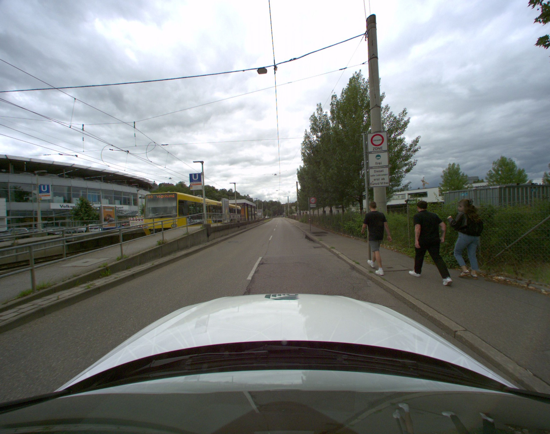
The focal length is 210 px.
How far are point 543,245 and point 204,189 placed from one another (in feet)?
44.7

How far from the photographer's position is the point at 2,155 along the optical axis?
31531mm

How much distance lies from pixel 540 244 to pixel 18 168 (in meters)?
65.4

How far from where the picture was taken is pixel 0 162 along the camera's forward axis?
34.2 meters

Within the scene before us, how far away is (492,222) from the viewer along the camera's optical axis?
519cm

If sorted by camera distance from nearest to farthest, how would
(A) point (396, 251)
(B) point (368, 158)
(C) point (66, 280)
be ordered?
(C) point (66, 280), (B) point (368, 158), (A) point (396, 251)

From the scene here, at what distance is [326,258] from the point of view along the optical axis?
761 cm

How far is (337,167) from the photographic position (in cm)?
1472

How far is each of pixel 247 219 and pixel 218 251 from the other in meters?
18.7

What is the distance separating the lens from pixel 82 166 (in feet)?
128

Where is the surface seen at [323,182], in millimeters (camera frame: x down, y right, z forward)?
(-2362, 3220, 14797)

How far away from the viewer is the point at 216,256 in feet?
28.1

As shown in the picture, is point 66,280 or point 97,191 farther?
point 97,191

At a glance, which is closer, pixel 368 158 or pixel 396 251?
pixel 368 158

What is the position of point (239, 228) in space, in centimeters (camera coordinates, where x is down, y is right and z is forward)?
(130, -418, 2208)

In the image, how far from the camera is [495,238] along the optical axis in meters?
5.44

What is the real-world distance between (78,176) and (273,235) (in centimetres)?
5536

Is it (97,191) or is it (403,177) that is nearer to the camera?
(403,177)

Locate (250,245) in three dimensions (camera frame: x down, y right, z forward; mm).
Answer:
(1674, -1640, 11734)

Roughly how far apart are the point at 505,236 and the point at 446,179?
4459 centimetres

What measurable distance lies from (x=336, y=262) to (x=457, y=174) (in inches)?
1847

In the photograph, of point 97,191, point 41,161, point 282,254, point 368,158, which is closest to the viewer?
point 368,158

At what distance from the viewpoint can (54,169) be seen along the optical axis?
4077cm
